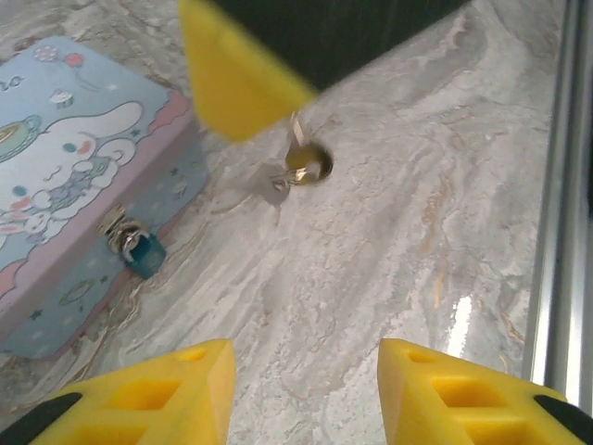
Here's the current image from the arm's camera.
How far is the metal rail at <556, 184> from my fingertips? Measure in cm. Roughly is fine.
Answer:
31 cm
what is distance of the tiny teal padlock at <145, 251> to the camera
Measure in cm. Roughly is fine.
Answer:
23 cm
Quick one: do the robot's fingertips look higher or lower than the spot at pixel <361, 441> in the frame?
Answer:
higher
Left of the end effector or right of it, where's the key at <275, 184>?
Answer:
left
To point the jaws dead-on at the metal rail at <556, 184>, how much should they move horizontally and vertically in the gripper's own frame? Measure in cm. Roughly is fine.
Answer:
right by 22 cm; down by 3 cm
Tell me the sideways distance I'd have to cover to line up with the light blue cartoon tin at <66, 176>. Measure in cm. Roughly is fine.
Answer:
left by 13 cm
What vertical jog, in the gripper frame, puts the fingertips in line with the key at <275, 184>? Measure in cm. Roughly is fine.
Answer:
down by 3 cm
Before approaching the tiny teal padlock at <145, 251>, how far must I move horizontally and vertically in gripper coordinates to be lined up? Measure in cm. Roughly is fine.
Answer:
left by 10 cm; down by 5 cm
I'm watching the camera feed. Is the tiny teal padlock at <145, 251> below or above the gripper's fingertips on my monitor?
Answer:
above
